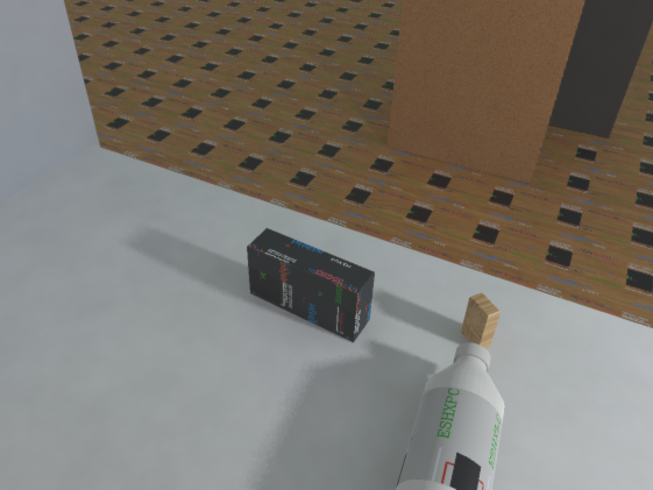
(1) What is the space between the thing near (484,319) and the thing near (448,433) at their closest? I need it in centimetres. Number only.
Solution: 3
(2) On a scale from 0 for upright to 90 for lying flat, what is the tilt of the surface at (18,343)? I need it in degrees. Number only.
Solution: 90
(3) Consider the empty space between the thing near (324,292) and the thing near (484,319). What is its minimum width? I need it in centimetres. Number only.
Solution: 9
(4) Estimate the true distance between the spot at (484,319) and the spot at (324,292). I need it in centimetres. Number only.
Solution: 15
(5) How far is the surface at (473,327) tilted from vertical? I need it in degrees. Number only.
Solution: 0
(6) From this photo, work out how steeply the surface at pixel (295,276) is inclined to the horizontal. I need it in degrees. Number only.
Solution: 90
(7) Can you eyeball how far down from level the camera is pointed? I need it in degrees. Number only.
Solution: 41
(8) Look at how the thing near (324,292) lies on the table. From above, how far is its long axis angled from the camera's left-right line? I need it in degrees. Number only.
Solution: 30
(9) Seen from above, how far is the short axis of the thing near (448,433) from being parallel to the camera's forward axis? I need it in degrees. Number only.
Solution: 69
